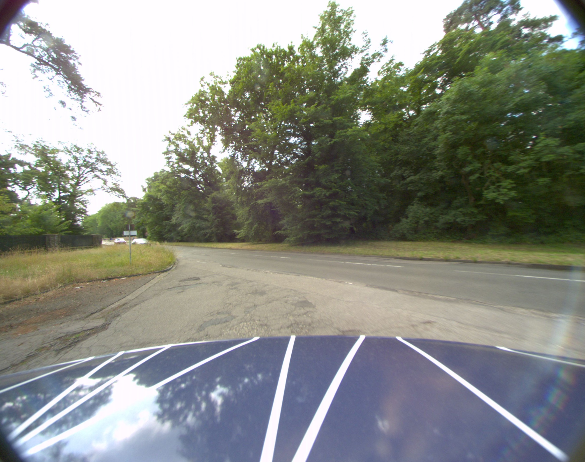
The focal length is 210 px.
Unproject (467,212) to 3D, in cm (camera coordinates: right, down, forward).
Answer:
(1365, -160, 1609)

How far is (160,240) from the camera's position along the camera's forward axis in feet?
152

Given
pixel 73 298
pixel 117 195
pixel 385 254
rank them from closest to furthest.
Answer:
pixel 73 298 → pixel 385 254 → pixel 117 195

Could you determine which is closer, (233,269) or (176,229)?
(233,269)

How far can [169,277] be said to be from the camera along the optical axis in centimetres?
911

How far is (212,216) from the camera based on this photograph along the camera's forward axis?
31.3m

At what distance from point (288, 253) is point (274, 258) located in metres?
3.57

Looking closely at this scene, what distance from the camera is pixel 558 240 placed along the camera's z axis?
14.6m

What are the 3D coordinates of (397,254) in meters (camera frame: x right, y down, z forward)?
(6.25, 1.27, 12.32)

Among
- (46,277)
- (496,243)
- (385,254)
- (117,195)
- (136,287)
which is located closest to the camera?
(136,287)

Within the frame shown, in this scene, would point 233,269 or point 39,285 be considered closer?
point 39,285

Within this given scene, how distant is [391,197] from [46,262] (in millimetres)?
33206

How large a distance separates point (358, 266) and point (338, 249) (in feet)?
19.4

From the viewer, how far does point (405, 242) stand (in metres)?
18.5

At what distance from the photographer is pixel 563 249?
1301 centimetres

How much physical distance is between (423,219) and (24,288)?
72.3ft

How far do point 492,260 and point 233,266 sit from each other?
12.3 meters

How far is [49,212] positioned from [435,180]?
41.3 m

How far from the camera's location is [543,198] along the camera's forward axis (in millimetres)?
14628

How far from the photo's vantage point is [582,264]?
7702 mm

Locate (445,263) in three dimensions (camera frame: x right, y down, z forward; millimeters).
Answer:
(7207, 1419, 9758)

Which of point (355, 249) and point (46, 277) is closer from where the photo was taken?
point (46, 277)

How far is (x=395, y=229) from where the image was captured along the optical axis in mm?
19374
